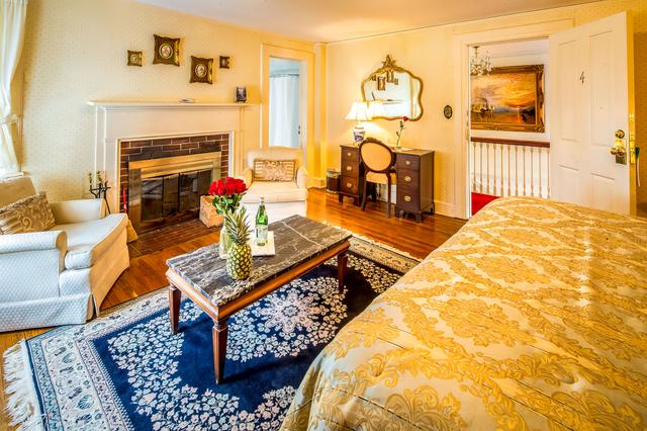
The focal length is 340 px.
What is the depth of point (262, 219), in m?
2.307
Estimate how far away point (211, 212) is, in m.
4.180
